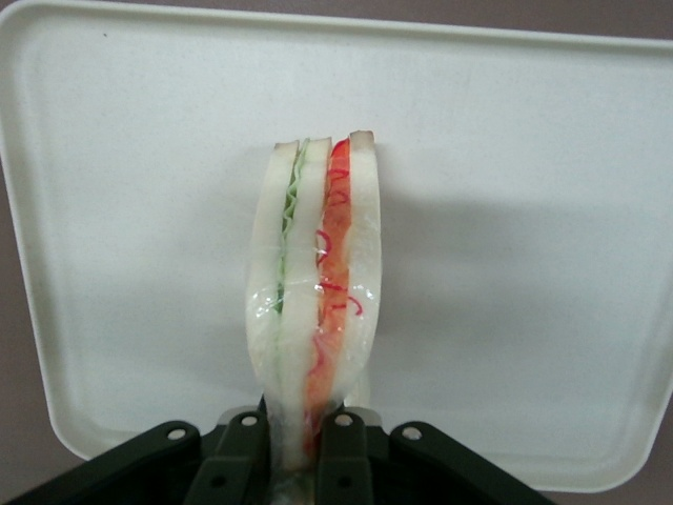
Please tell me the depth of the sandwich as seen from the camera.
Answer:
around 13.4 cm
I'd like to know the distance between point (508, 202) and point (385, 67).
Answer:
around 9.5 cm
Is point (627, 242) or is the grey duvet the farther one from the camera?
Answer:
I don't see the grey duvet anywhere in the frame.
